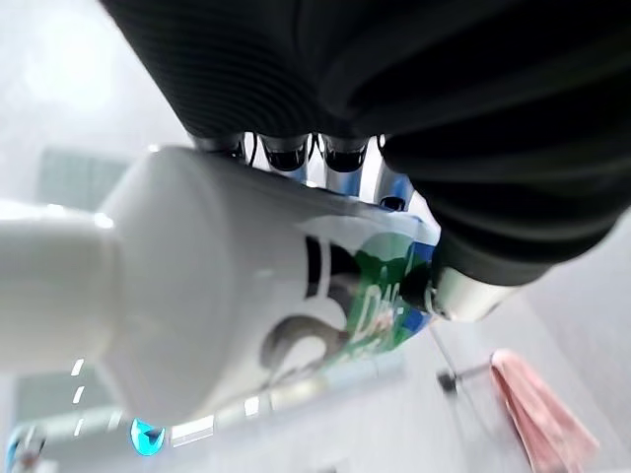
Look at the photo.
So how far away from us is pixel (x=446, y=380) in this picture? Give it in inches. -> 31.0 in
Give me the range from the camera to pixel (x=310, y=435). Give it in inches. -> 21.7 in
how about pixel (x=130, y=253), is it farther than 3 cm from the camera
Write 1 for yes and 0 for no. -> 1
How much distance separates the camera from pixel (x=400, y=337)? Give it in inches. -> 4.7 in
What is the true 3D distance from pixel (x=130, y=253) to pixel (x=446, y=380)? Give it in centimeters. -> 87.4 cm
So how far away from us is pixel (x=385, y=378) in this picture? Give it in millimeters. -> 697 mm
